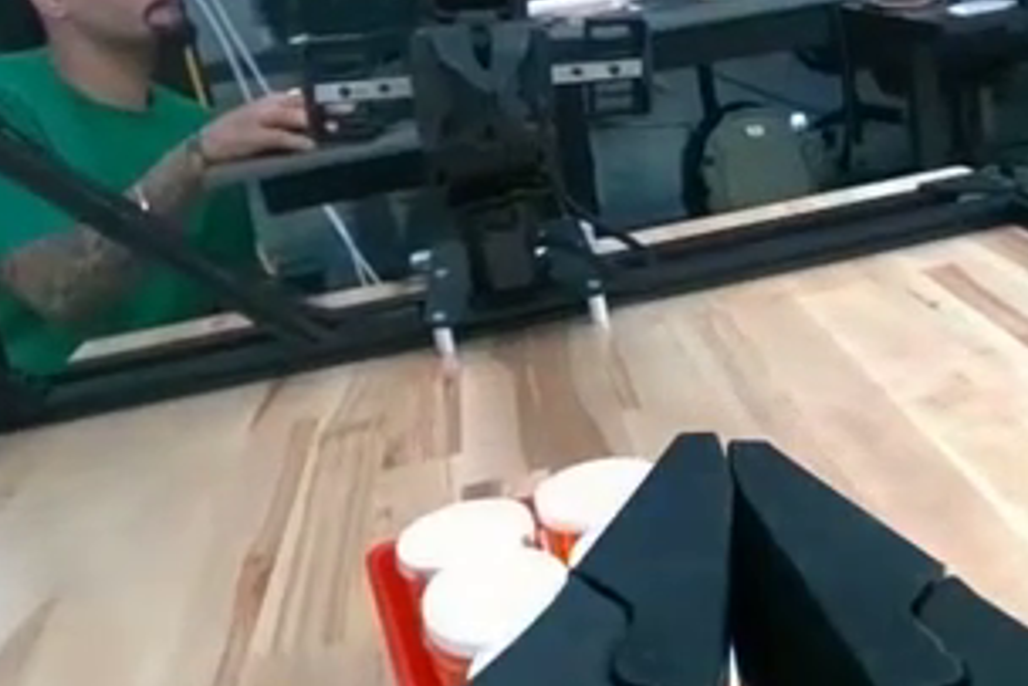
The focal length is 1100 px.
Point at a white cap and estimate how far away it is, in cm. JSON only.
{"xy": [461, 528], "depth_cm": 36.5}
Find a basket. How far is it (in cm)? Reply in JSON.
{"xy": [393, 603], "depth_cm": 35.2}
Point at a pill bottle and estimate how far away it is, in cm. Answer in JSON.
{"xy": [583, 495], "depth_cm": 37.4}
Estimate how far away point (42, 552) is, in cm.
56.0
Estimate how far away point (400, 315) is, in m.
0.771
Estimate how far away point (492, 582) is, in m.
0.329
